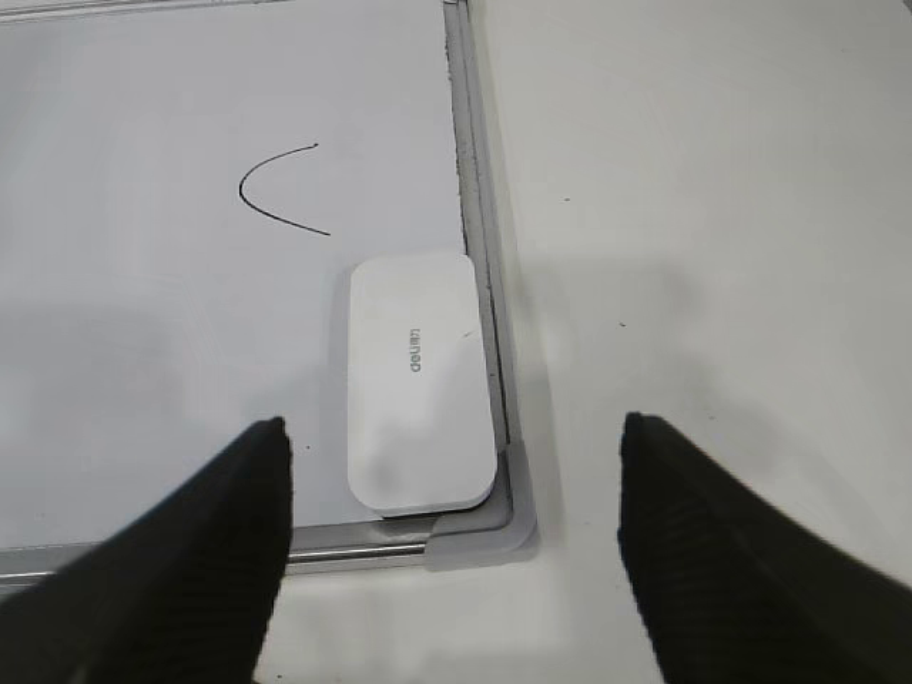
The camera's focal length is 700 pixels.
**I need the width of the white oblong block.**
About 6.6 cm, judging by the image.

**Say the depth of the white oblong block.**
31.5 cm, roughly.

